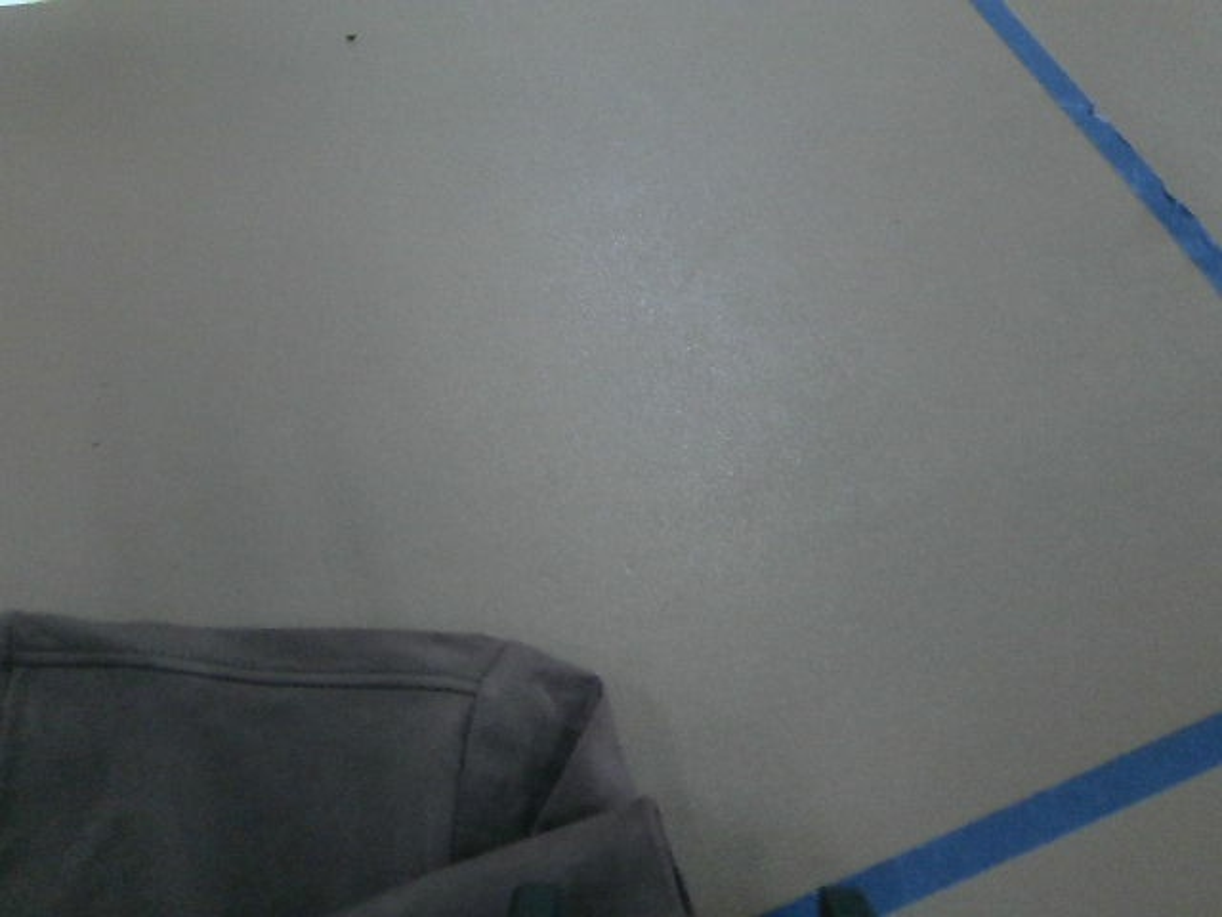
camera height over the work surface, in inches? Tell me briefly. The lens's height over the work surface is 8.7 inches.
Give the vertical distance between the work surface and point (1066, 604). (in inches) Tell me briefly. Point (1066, 604) is 0.0 inches above the work surface.
